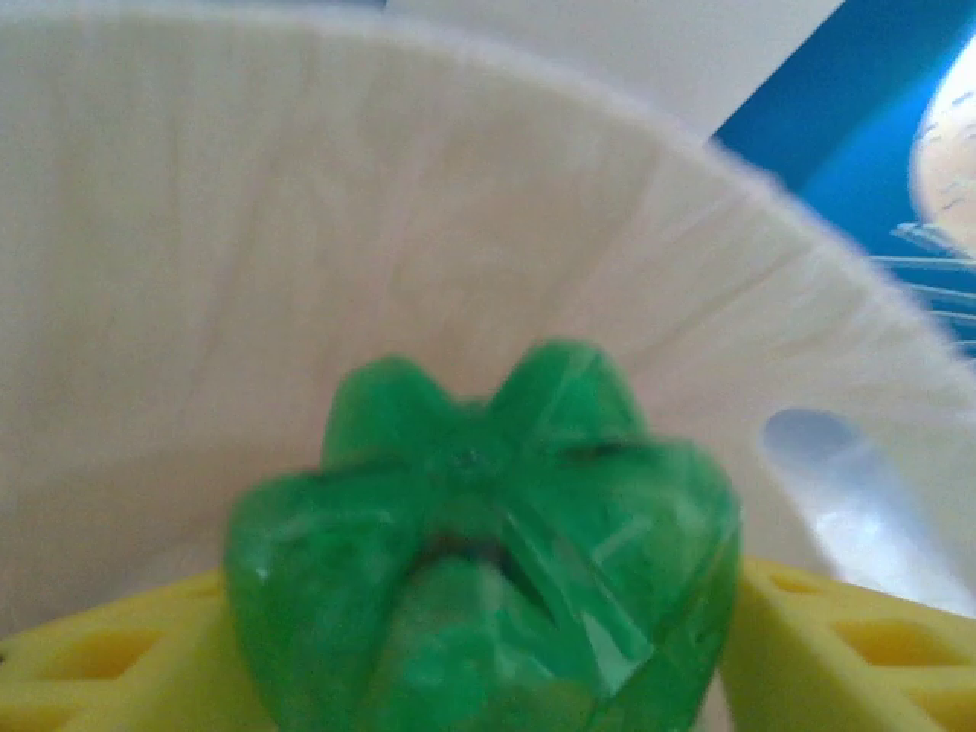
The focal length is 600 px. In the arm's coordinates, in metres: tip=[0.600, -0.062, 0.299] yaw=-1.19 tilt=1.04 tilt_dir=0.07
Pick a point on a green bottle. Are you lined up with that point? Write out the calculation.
Green bottle: at (488, 536)
Going straight down, the gripper lands at: (498, 588)
Offset right in the image ≈ -0.012 m
Offset up in the image ≈ 0.002 m
Image right, in the arm's axes = (cos(yaw), sin(yaw)) = (cos(-1.19), sin(-1.19)) = (0.372, -0.928)
Image up, in the arm's axes = (-sin(yaw), cos(yaw)) = (0.928, 0.372)
Move = offset right × image right + offset up × image up = -0.012 × (0.372, -0.928) + 0.002 × (0.928, 0.372) = (-0.003, 0.012) m
Target = tip + move = (0.600, -0.062) + (-0.003, 0.012) = (0.597, -0.050) m
Length of the move = √((-0.003)² + 0.012²) = 0.012 m
Lined up (within 0.02 m)? 0.012 < 0.02, so yes
